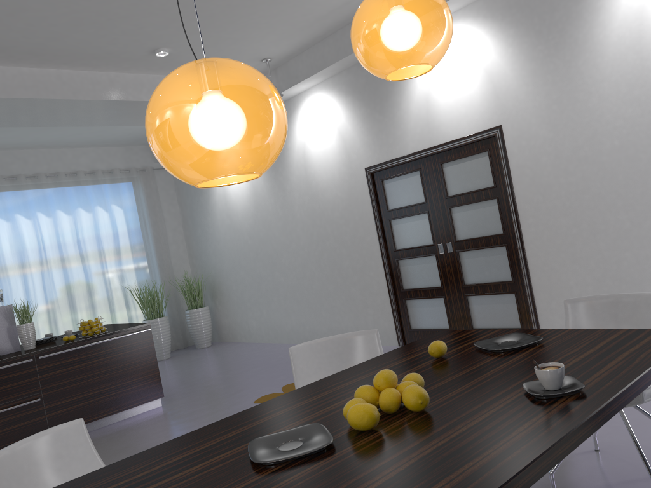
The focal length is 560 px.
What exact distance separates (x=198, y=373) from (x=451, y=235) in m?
3.62

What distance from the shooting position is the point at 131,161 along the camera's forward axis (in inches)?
370

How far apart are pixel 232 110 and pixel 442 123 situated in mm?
4556

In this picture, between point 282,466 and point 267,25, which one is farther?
point 267,25

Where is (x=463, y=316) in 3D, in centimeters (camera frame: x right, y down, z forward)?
(140, 73, 571)

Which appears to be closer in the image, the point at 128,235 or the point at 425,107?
the point at 425,107

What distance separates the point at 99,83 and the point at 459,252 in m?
4.08

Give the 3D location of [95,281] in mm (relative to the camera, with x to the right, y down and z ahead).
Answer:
(-3570, 576, 8734)

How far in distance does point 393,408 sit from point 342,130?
5.23 metres

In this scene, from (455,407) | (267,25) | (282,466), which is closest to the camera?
(282,466)

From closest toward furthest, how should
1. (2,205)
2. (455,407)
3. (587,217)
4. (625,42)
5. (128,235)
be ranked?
1. (455,407)
2. (625,42)
3. (587,217)
4. (2,205)
5. (128,235)

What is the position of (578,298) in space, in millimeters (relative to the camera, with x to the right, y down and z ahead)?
(1292, 278, 2883)

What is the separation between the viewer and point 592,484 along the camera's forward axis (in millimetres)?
2590

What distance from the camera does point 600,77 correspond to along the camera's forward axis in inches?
173

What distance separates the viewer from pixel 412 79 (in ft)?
18.8

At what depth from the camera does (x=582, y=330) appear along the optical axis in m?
2.26

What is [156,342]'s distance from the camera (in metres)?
8.59

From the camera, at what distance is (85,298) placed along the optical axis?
28.1 ft

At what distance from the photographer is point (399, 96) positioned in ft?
19.3

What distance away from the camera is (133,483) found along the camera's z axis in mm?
1525

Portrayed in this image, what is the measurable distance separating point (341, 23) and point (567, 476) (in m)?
4.68

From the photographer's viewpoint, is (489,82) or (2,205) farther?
(2,205)

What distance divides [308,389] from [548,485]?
1350 mm
